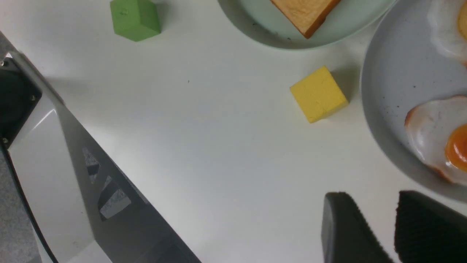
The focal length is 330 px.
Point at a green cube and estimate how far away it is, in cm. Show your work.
Position in the image: (135, 19)
Opposite edges: (112, 20), (159, 20)
Size in pixels = 159 - 112 = 47 px
Actual size ~ 4.8 cm
Distance = focal length * actual size / size in pixels = 330 * 4.8 / 47 = 33.7 cm
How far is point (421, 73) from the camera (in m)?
0.276
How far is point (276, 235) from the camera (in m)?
0.323
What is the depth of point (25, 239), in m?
1.471
